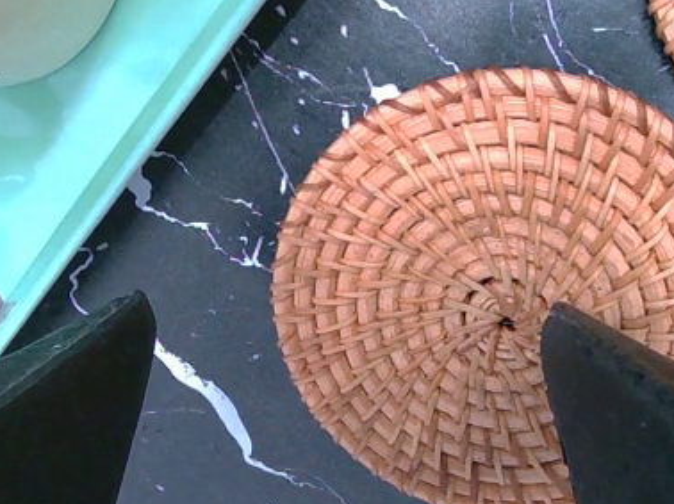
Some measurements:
The Euclidean distance from the gripper fingertips to the ringed brown coaster at (498, 195) is 4.2 cm.
